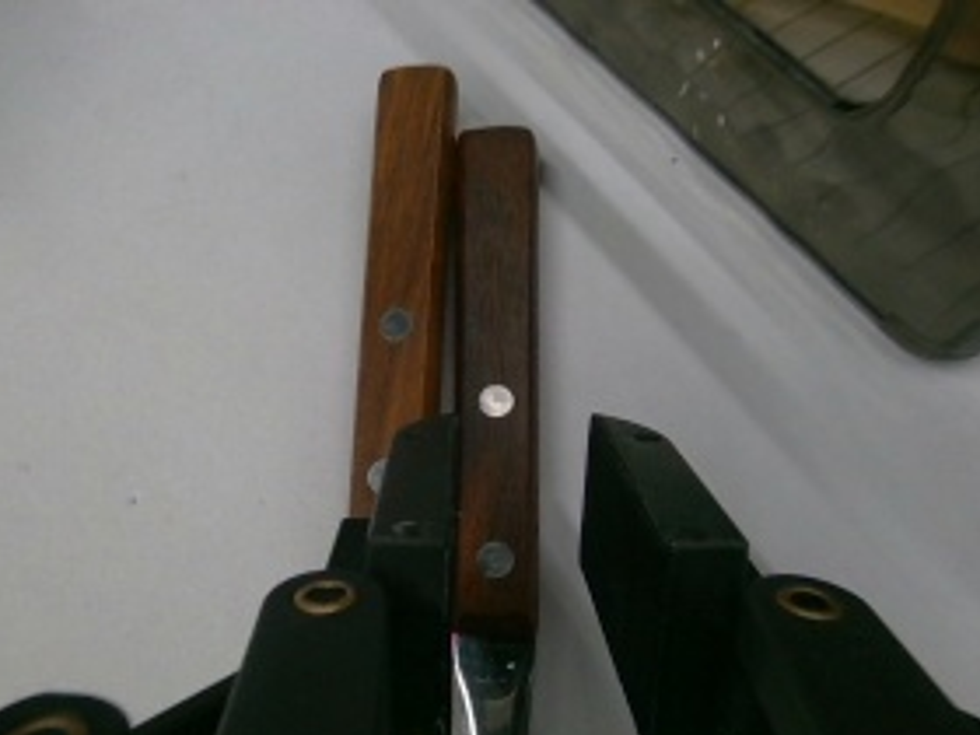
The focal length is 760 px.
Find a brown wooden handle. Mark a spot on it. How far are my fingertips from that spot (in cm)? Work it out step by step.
Where the fingertips would meet: pixel (507, 464), depth ~ 11.2 cm
Brown wooden handle: pixel (495, 190), depth ~ 14.4 cm
Ahead = object depth - fingertip depth = 14.4 - 11.2 = 3.2 cm
Right of the fingertips ~ 0.0 cm
Down from the fingertips ~ -5.0 cm
Distance = sqrt(ahead**2 + right**2 + down**2) = sqrt(3.2**2 + 0.0**2 + (-5.0)**2) = 5.9 cm
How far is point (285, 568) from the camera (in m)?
0.127
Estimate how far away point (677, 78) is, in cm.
15.1
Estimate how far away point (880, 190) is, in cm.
12.3
